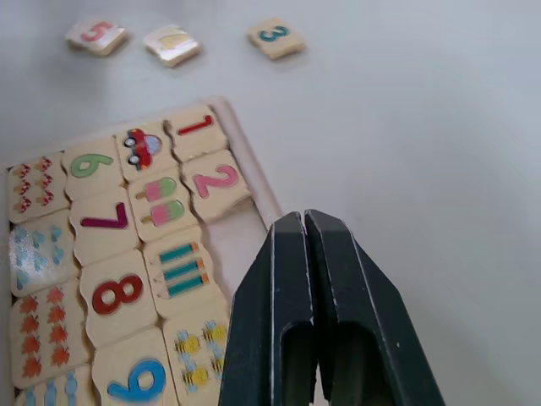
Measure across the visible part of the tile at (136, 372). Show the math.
Actual size ≈ 2.8 cm
Endpoints: (94, 382), (168, 365)
Size in the image = √((168 − 94)² + (382 − 365)²) = 76 px
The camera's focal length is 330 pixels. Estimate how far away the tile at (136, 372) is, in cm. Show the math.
Depth = focal length × actual size ÷ size in the image = 330 × 2.8 ÷ 76 = 12.2 cm
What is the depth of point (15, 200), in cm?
16.4
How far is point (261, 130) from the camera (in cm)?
19.0
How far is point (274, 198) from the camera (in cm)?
16.7
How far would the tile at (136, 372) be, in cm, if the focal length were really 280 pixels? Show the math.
Depth = focal length × actual size ÷ size in the image = 280 × 2.8 ÷ 76 = 10.3 cm
